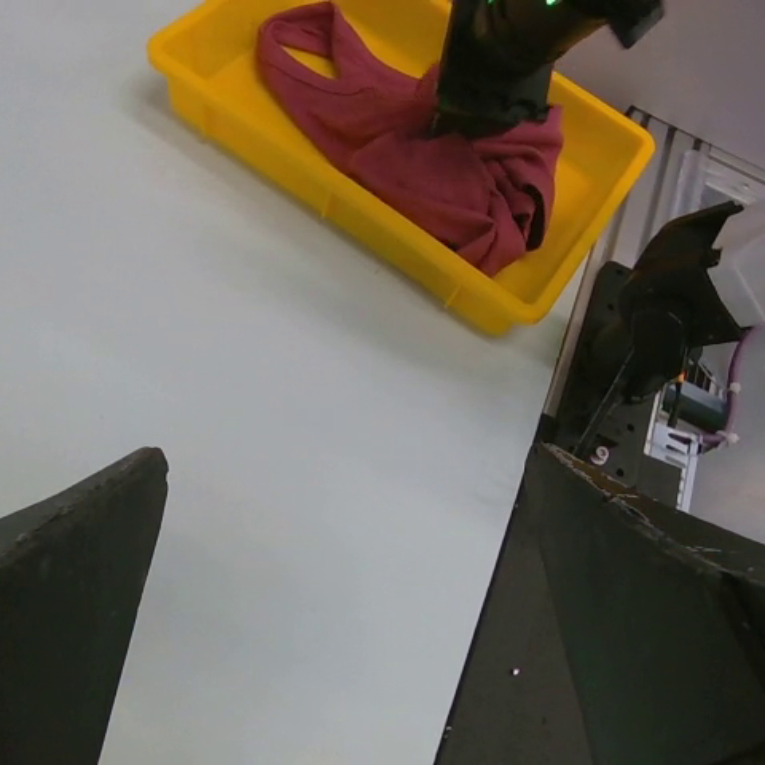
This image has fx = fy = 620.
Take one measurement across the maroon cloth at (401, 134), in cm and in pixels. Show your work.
True span ≈ 28.8 cm
Edges: (259, 69), (550, 204)
Span in pixels = √((550 − 259)² + (204 − 69)²) = 321 px
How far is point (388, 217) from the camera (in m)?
0.455
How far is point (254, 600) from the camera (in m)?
0.392
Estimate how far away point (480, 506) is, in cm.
44.6
